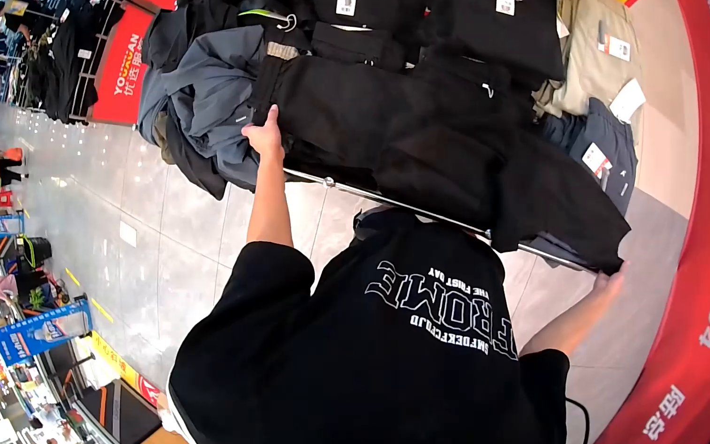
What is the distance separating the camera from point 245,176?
63.1 cm

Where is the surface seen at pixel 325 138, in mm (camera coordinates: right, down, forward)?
(-64, -180, 608)

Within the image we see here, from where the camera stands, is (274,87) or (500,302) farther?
(274,87)

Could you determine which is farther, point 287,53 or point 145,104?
point 145,104

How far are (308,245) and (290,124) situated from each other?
0.997 m

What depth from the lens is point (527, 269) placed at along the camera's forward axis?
49.68 inches

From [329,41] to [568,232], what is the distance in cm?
67.9

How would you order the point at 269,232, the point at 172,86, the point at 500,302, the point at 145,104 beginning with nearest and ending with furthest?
1. the point at 500,302
2. the point at 269,232
3. the point at 172,86
4. the point at 145,104

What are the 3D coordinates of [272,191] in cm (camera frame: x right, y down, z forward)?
(-13.6, -5.0, 46.8)

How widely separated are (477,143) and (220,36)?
588 mm

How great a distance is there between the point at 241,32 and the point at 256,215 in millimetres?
410

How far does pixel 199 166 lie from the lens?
2.175 feet

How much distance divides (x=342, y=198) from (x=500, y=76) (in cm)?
103.3

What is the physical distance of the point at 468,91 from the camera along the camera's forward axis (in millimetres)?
496

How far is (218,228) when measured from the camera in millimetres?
1629

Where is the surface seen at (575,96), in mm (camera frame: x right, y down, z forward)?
(483, -256, 446)

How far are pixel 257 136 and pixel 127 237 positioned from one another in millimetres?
2056

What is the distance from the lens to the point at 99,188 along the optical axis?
1881 millimetres

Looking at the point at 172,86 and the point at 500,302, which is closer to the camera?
the point at 500,302

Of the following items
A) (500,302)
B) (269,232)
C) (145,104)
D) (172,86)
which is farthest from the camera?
(145,104)

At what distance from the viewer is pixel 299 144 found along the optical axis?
2.310 feet

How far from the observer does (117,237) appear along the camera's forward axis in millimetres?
1821

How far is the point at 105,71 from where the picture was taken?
0.918 m
